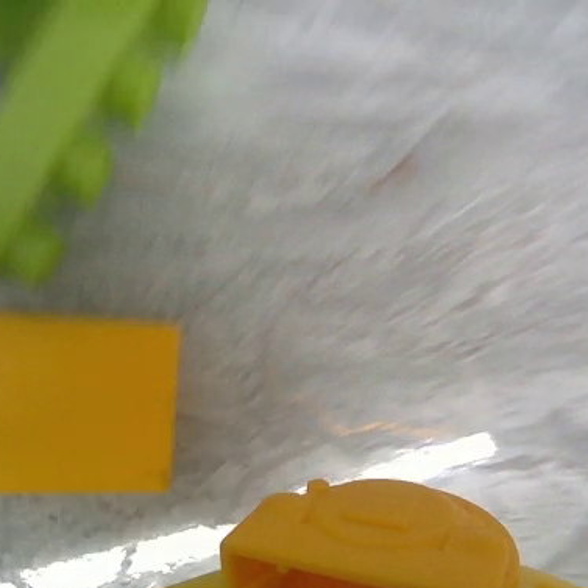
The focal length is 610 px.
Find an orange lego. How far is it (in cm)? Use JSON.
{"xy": [55, 404], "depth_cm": 10.6}
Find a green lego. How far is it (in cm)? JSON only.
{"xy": [44, 148], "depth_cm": 8.6}
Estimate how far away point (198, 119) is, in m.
0.122
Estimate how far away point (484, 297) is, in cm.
15.0
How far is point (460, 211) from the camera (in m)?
0.144
